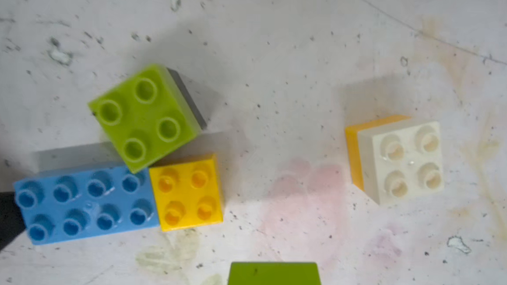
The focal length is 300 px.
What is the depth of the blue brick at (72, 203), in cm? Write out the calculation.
Physical size ≈ 6.4 cm
Edges: (22, 212), (152, 191)
Size in pixels = √((152 − 22)² + (212 − 191)²) = 132 px
Depth = focal length × physical size ÷ size in pixels = 300 × 6.4 ÷ 132 = 14.5 cm
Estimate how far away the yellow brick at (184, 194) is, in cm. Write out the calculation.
Physical size ≈ 3.1 cm
Edges: (155, 200), (219, 187)
Size in pixels = √((219 − 155)² + (200 − 187)²) = 65 px
Depth = focal length × physical size ÷ size in pixels = 300 × 3.1 ÷ 65 = 14.3 cm
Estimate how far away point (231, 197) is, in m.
0.172
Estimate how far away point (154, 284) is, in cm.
17.9
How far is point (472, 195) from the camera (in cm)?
18.5
